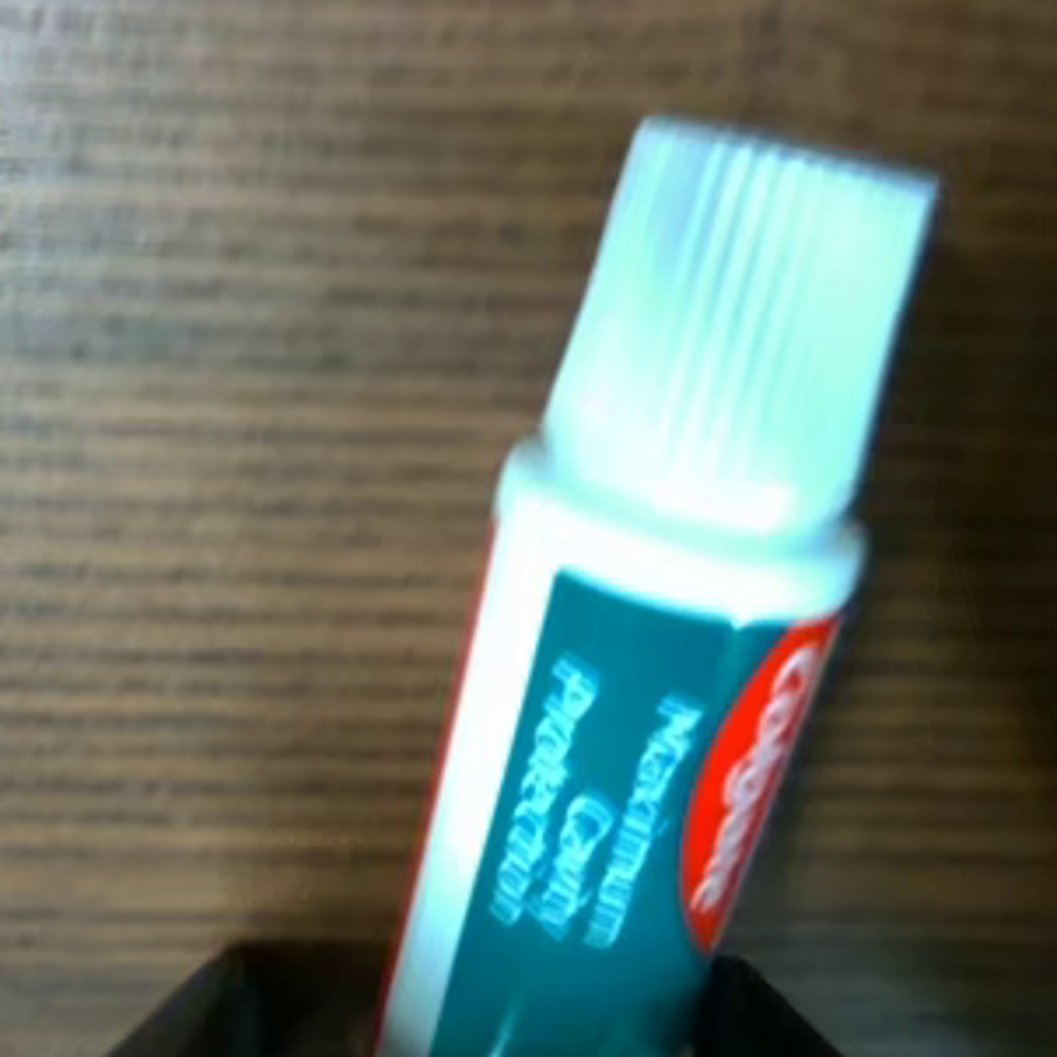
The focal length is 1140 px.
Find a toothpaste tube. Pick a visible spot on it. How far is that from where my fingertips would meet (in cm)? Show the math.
Where the fingertips would meet: at (477, 1010), depth ~ 9.5 cm
Toothpaste tube: at (677, 537), depth ~ 5.9 cm
Ahead = object depth - fingertip depth = 5.9 - 9.5 = -3.6 cm
Right of the fingertips ~ 1.1 cm
Down from the fingertips ~ -3.7 cm
Distance = sqrt(ahead**2 + right**2 + down**2) = sqrt((-3.6)**2 + 1.1**2 + (-3.7)**2) = 5.3 cm
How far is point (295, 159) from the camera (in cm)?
7.4
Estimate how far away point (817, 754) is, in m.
0.091
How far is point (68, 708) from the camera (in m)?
0.089
